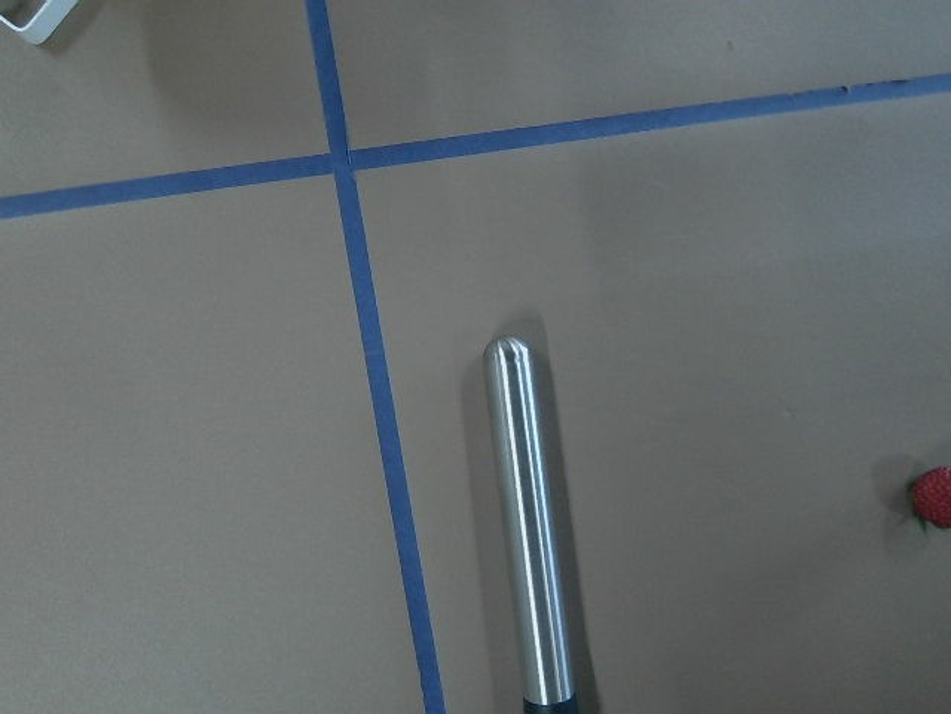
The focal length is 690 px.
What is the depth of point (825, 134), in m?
0.362
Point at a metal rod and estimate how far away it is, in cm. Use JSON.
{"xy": [510, 372], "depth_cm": 33.2}
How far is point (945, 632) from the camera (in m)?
0.375
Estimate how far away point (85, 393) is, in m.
0.321
